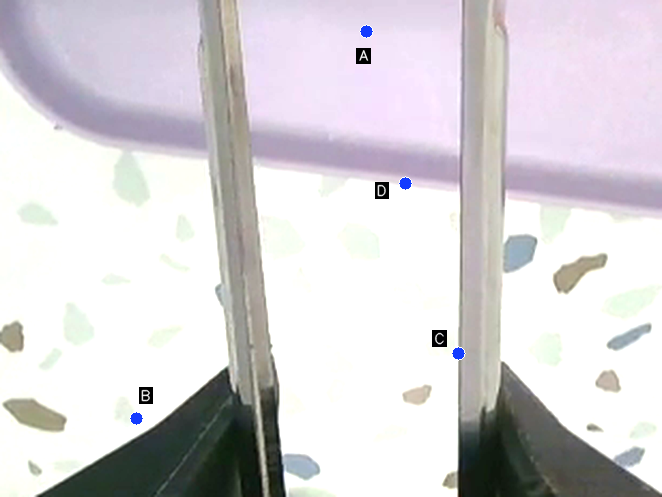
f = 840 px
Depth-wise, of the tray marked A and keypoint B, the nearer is the tray marked A.
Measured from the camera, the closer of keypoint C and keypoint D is keypoint D.
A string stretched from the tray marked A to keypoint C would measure 11 centimetres.
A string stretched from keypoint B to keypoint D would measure 13 centimetres.
